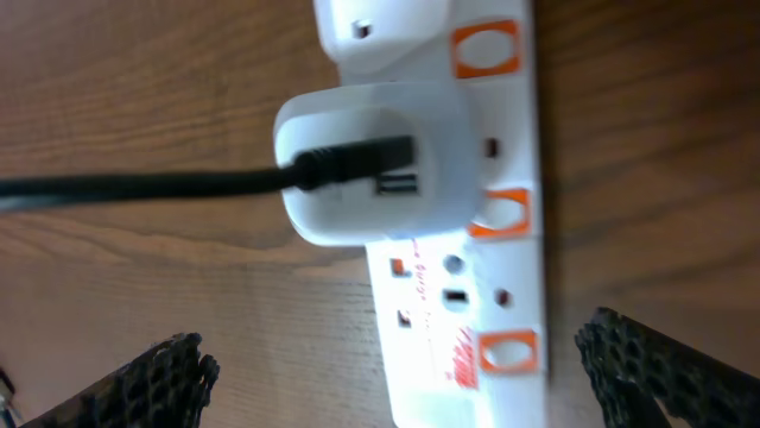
Per the wrist feed, pointing the jaws at the white adapter at pixel [420, 201] needs a move up.
Along the tool axis, the white adapter at pixel [420, 201] sits beyond the tool tip by 2.8 centimeters.
The side offset from the fingertips to the white adapter at pixel [420, 201] works out to 1.2 centimeters right.
